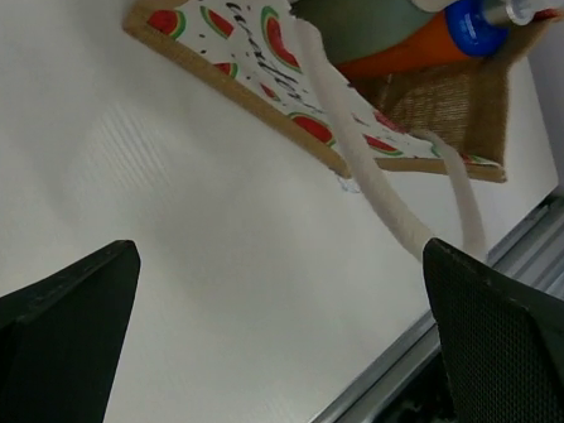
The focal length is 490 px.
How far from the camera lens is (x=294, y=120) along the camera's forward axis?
384 millimetres

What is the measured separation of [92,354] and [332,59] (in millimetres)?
258

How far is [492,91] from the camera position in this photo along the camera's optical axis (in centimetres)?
30.6

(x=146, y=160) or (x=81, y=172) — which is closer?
(x=81, y=172)

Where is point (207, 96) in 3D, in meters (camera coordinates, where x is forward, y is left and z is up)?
(0.351, 0.054, 0.083)

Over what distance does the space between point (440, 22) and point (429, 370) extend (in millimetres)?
339

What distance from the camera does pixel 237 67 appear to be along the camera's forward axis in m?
0.348

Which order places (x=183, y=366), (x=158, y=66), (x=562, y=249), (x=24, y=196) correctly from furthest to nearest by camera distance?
1. (x=562, y=249)
2. (x=183, y=366)
3. (x=158, y=66)
4. (x=24, y=196)

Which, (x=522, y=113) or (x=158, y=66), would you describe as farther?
(x=522, y=113)

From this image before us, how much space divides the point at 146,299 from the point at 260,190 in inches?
4.58

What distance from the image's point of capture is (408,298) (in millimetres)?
483

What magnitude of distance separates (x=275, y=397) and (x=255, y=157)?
7.66 inches

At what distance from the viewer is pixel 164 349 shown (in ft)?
1.144

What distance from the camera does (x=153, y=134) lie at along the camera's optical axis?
0.332m

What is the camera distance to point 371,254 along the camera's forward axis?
451 mm

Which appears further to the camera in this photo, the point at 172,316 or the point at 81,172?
the point at 172,316

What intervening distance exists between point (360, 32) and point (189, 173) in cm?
15.0

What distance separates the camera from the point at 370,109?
0.808 feet

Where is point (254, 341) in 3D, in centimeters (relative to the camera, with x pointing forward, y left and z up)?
(38.9, 2.2, -10.1)

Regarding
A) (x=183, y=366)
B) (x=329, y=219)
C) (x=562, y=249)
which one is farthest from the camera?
(x=562, y=249)

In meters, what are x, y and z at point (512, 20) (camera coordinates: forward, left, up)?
(0.286, -0.136, 0.112)

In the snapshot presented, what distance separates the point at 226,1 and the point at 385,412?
0.385 meters

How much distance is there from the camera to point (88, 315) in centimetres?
11.5
